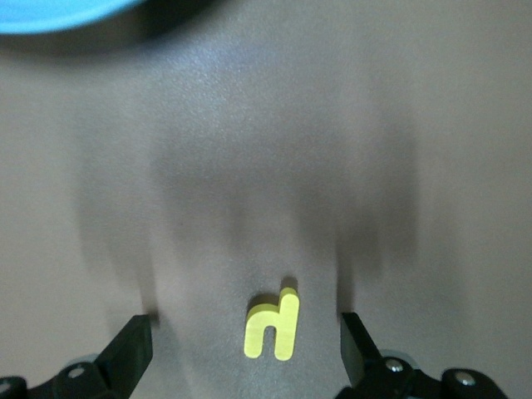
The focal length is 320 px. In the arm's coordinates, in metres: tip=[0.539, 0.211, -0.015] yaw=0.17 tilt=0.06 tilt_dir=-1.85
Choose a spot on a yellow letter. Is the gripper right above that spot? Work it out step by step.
Yellow letter: pixel (264, 315)
Going straight down, the gripper lands at: (246, 317)
Offset right in the image: about 0.010 m
Offset up in the image: about 0.010 m
Image right, in the arm's axes = (cos(yaw), sin(yaw)) = (cos(0.17), sin(0.17)) = (0.986, 0.169)
Image up, in the arm's axes = (-sin(yaw), cos(yaw)) = (-0.169, 0.986)
Move = offset right * image right + offset up * image up = 0.010 * (0.986, 0.169) + 0.010 * (-0.169, 0.986) = (0.008, 0.012) m
New position = tip + move = (0.539, 0.211) + (0.008, 0.012) = (0.547, 0.223) m
Length of the move = sqrt(0.008^2 + 0.012^2) = 0.014 m
Lined up (within 0.02 m)? 0.014 < 0.02, so yes
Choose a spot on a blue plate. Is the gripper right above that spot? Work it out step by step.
Blue plate: pixel (21, 16)
Going straight down, the gripper lands at: (246, 317)
Offset right in the image: about -0.074 m
Offset up in the image: about 0.132 m
Image right, in the arm's axes = (cos(yaw), sin(yaw)) = (cos(0.17), sin(0.17)) = (0.986, 0.169)
Image up, in the arm's axes = (-sin(yaw), cos(yaw)) = (-0.169, 0.986)
Move = offset right * image right + offset up * image up = -0.074 * (0.986, 0.169) + 0.132 * (-0.169, 0.986) = (-0.095, 0.118) m
New position = tip + move = (0.539, 0.211) + (-0.095, 0.118) = (0.444, 0.329) m
Length of the move = sqrt((-0.095)^2 + 0.118^2) = 0.151 m
Lined up (within 0.02 m)? 0.151 >= 0.02, so no
